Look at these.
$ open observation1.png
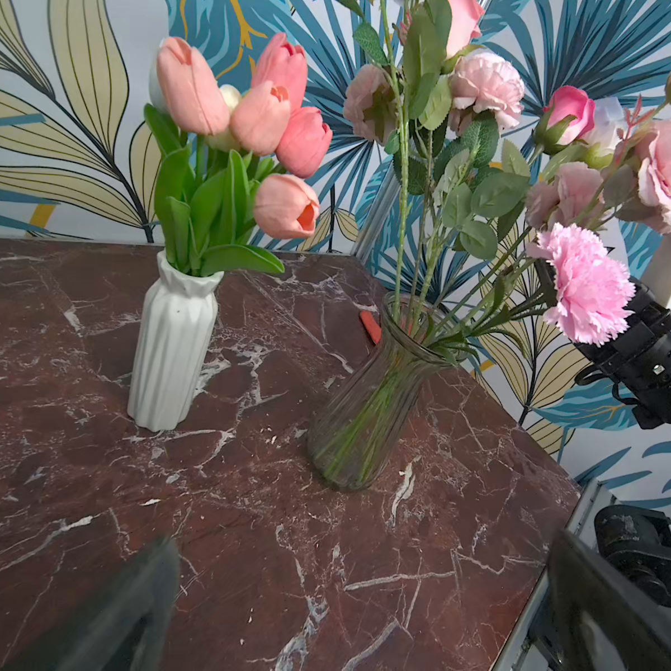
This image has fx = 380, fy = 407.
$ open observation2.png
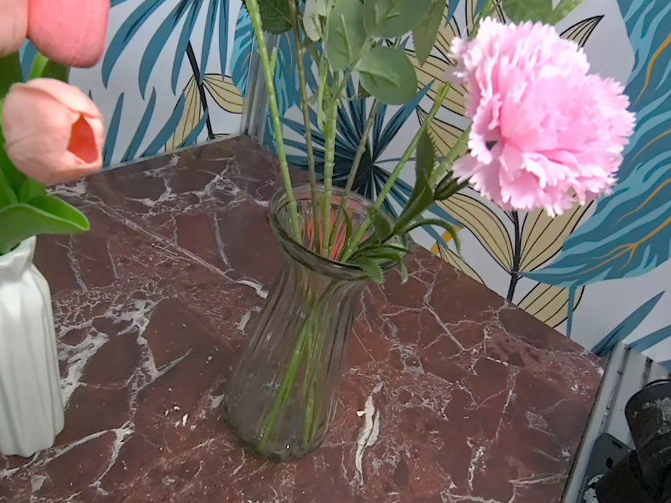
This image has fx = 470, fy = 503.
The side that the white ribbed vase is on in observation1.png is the left.
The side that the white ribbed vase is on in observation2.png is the left.
